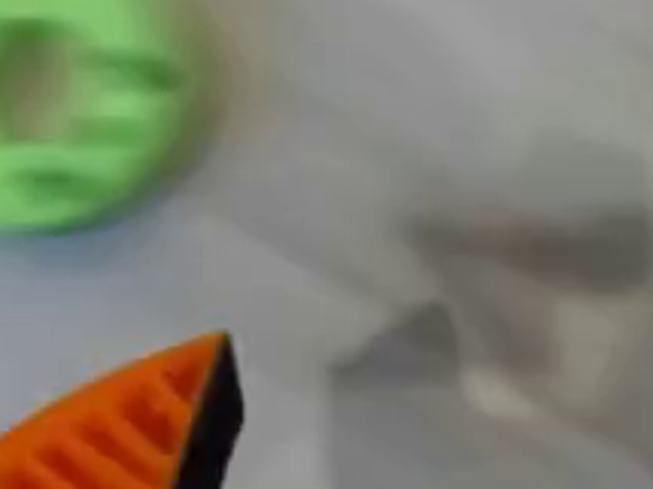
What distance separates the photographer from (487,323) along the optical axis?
344 millimetres

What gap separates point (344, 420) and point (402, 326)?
35mm

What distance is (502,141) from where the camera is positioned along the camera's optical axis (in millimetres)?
344

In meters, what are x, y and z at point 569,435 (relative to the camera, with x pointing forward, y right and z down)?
(0.339, 0.076, 0.060)

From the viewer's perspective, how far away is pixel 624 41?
13.33 inches

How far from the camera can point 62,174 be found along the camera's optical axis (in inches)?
13.68

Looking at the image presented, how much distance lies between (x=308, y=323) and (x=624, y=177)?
4.28 inches

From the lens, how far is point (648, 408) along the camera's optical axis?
1.099 ft

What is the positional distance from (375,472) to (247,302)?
0.07 m

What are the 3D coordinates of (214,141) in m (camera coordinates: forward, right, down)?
(0.360, -0.034, -0.032)

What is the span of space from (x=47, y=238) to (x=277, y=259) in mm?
74

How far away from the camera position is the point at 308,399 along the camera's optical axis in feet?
1.16

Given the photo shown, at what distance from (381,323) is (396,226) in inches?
1.22

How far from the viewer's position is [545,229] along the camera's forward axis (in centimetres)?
34.1

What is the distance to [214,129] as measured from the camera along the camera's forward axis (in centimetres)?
36.0

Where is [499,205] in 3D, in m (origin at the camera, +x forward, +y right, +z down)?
(0.344, 0.054, -0.012)

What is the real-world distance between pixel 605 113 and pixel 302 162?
0.10 m

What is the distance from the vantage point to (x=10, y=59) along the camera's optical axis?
36.0 centimetres
